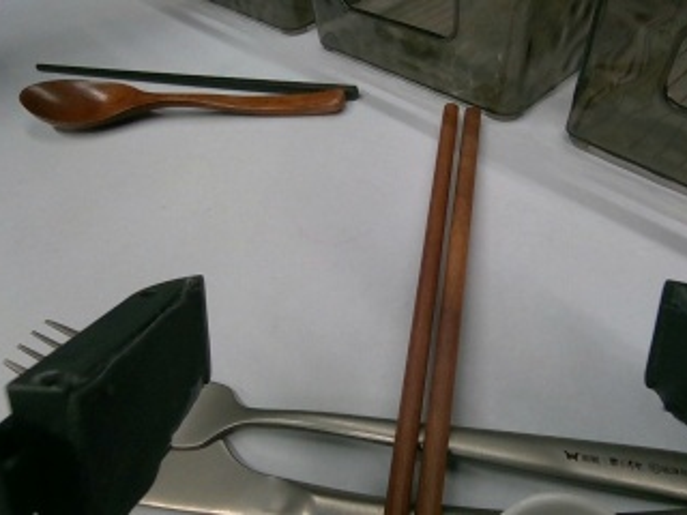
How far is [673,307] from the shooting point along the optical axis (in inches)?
3.00

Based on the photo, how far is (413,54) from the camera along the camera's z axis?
0.240m

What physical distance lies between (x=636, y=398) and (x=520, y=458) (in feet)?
0.130

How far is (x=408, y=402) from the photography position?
0.428ft

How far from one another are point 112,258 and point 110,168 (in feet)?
0.223

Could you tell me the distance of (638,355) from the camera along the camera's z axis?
0.440 feet

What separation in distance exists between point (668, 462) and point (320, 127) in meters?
0.199

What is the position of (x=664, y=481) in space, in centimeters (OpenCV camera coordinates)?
(8.0, 5.6, 10.9)

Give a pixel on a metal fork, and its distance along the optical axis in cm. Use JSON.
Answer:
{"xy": [484, 445], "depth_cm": 12.2}

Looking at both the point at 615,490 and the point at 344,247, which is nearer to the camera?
the point at 615,490

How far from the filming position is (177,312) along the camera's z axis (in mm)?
75

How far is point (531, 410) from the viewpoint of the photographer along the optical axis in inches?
5.11

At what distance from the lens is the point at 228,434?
0.456 ft

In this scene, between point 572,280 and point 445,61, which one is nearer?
point 572,280

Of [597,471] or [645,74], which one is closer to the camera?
[597,471]

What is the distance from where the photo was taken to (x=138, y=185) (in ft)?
0.763

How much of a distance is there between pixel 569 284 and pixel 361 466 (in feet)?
0.300

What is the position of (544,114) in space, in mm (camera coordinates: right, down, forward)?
(97, -69, 219)
